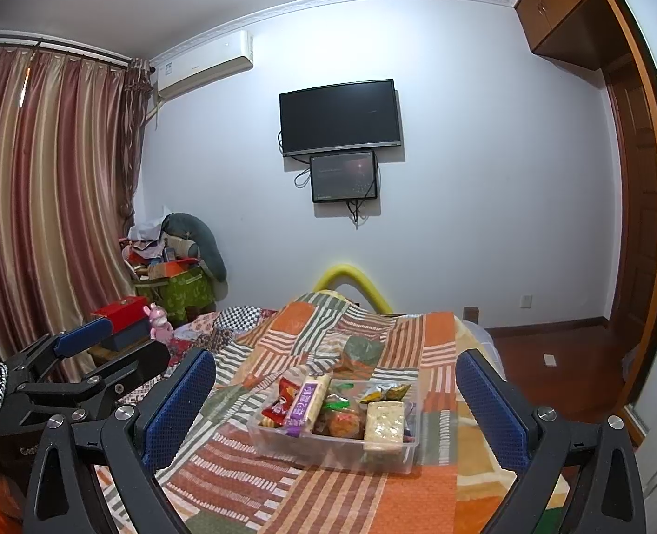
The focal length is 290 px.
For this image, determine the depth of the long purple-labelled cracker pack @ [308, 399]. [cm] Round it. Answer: About 39 cm.
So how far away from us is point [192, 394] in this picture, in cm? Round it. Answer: Around 8 cm.
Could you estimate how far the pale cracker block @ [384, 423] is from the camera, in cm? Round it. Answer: Around 35 cm.
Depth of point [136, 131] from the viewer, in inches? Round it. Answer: It's about 70 in away.
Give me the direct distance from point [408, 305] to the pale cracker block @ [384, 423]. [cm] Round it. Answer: Around 152 cm, point to point.
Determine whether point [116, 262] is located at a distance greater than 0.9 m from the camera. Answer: yes
